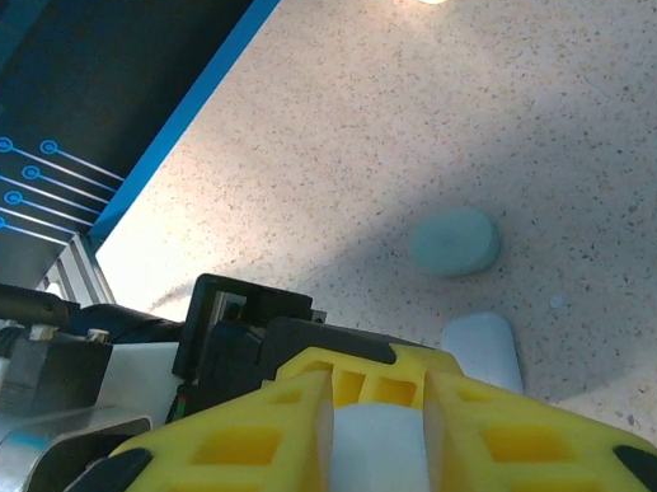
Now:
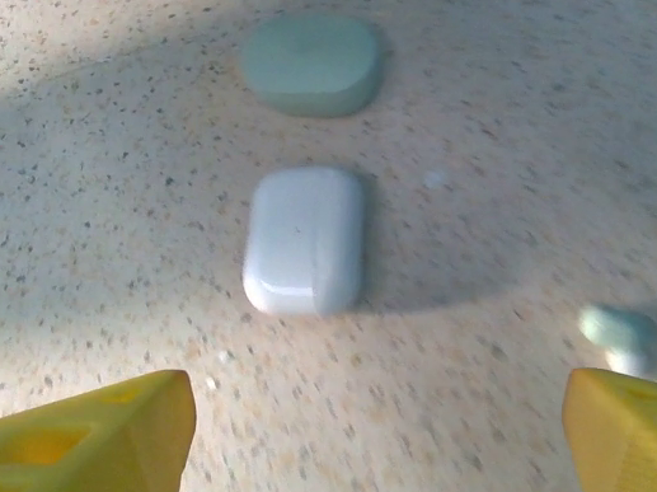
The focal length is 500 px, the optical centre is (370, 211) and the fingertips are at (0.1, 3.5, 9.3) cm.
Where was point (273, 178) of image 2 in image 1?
[450, 328]
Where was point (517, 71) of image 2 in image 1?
[598, 204]
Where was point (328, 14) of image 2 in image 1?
[456, 196]
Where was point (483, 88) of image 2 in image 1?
[575, 223]
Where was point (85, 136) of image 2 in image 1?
[331, 317]
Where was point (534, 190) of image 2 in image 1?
[632, 294]
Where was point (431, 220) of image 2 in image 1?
[562, 331]
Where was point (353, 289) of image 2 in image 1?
[519, 393]
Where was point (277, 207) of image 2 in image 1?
[457, 348]
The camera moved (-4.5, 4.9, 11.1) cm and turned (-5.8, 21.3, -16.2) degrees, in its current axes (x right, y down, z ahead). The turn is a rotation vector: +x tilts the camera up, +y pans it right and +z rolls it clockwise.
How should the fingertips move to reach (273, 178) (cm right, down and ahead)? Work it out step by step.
Match in image 1: (450, 328)
Lens distortion: small
With the camera's turn undone = (450, 328) rotated by (5.8, -21.3, 16.2) degrees = (235, 269)
Parallax in y = 269 - 178 = 91 px
Pixels from centre = 269 - 211 = 58 px
Depth = (focal length * move down - pixels from centre * move ahead) / parallax = (500 * 4.9 - 58 * 11.1) / 91 = (2450 - 643.8) / 91 = 1806.2 / 91 = 19.8 cm
Right of the camera = (x - centre x) * depth / focal length = (273 - 370) * 19.8 / 500 = -3.8 cm
Down from the camera = (y - centre y) * depth / focal length = (178 - 211) * 19.8 / 500 = -1.3 cm
From the fingertips = (right, down, depth) - fingertips = (-3.8, -1.3, 19.8) - (0.1, 3.5, 9.3) = (-3.9, -4.8, 10.5) cm
Would the fingertips close on that exact spot? no
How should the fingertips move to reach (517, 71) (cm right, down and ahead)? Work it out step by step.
Match in image 1: (598, 204)
Lens distortion: small
With the camera's turn undone = (598, 204) rotated by (5.8, -21.3, 16.2) degrees = (401, 190)
Parallax in y = 190 - 71 = 119 px
Pixels from centre = 190 - 211 = -21 px
Depth = (focal length * move down - pixels from centre * move ahead) / parallax = (500 * 4.9 - (-21) * 11.1) / 119 = (2450 - (-233.1)) / 119 = 2683.1 / 119 = 22.5 cm
Right of the camera = (x - centre x) * depth / focal length = (517 - 370) * 22.5 / 500 = 6.6 cm
Down from the camera = (y - centre y) * depth / focal length = (71 - 211) * 22.5 / 500 = -6.3 cm
From the fingertips = (right, down, depth) - fingertips = (6.6, -6.3, 22.5) - (0.1, 3.5, 9.3) = (6.5, -9.8, 13.2) cm
Would the fingertips close on that exact spot? no
